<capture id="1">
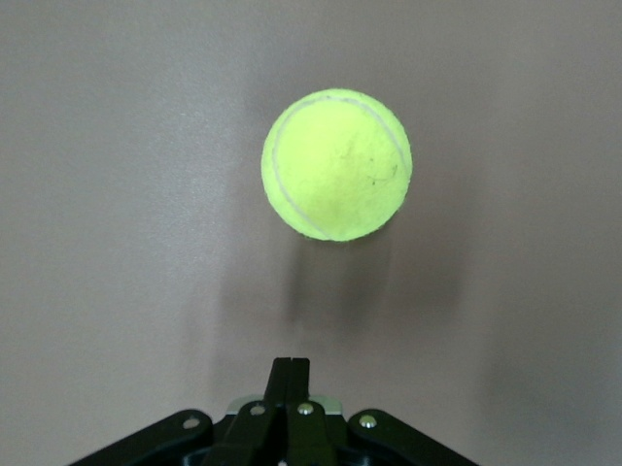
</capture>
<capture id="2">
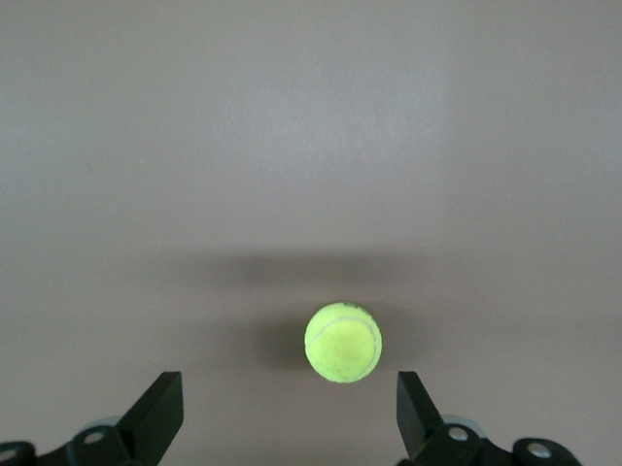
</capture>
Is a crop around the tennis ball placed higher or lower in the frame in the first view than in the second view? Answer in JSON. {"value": "higher"}
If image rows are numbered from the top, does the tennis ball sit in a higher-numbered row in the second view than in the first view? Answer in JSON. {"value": "yes"}
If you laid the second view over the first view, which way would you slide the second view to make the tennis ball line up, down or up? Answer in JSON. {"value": "up"}
